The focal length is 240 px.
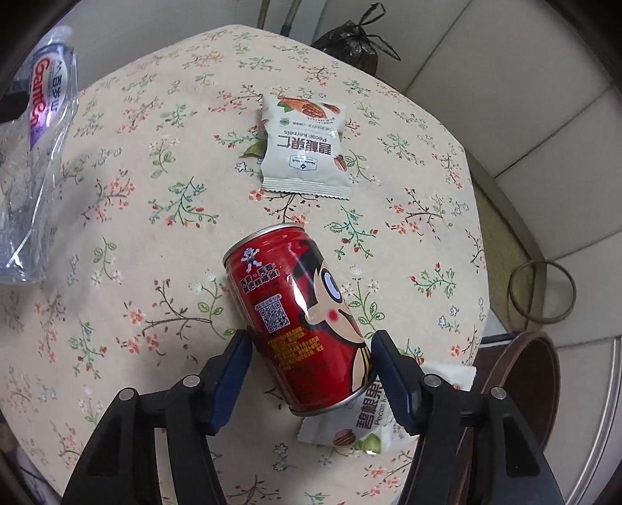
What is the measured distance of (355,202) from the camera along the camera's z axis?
0.177 meters

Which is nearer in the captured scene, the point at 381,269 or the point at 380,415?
the point at 380,415

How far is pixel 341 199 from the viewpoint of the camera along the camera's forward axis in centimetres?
17.4

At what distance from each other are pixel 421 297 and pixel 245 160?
169mm

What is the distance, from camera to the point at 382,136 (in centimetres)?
20.8

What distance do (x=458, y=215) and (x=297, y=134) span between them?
174 millimetres

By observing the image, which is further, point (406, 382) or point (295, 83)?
point (295, 83)

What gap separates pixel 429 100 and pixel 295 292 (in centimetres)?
76.9

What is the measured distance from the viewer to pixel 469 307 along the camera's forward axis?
0.593 feet

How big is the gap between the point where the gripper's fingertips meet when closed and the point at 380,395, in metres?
0.059

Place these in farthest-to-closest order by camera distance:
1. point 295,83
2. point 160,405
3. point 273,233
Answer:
point 295,83
point 273,233
point 160,405

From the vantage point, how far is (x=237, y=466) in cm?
10.7

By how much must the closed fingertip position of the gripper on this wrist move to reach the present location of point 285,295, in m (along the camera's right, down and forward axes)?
(-0.012, -0.027, -0.034)

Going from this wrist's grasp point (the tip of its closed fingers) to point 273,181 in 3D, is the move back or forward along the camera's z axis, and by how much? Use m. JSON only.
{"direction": "forward", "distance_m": 0.030}

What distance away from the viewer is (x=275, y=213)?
0.157 m

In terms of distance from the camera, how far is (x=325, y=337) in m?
0.093

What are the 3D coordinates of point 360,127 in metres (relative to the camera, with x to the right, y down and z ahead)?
(0.047, -0.143, 0.203)

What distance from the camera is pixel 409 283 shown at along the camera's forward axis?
169mm

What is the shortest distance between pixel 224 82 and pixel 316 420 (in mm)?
306

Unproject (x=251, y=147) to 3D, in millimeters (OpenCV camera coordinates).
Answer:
(-48, -99, 167)

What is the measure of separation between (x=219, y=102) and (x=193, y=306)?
0.616 feet

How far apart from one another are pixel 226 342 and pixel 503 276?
0.775m

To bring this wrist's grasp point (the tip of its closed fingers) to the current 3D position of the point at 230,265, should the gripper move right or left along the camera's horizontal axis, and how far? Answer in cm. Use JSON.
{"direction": "left", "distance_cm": 3.9}

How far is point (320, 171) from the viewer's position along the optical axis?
16.3cm

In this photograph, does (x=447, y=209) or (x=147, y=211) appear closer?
(x=147, y=211)

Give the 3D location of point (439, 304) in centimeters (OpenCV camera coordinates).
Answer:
(10.1, 2.6, 17.1)

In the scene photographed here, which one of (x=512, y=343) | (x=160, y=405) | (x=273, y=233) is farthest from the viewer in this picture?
(x=512, y=343)
